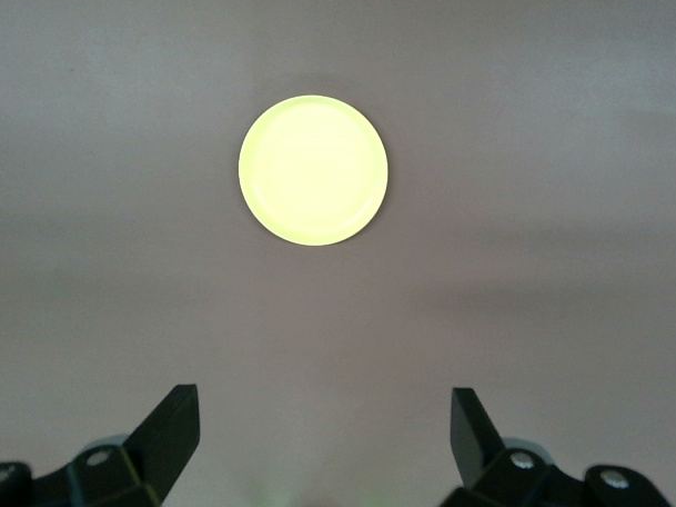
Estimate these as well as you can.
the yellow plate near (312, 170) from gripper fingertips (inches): 16.2
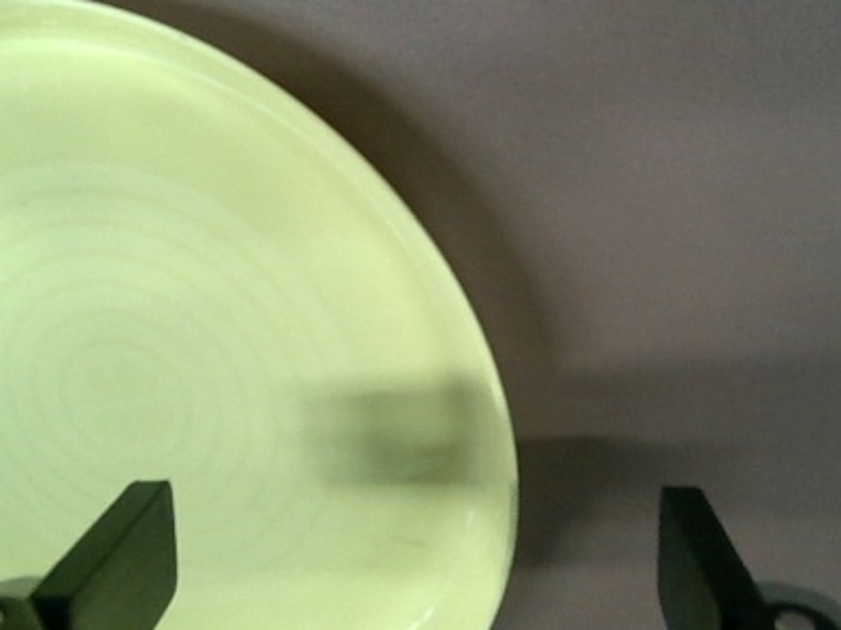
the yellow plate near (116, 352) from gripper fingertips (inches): 2.9
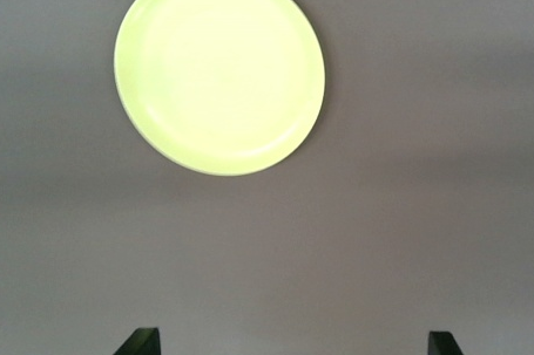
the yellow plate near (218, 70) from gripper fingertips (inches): 12.1
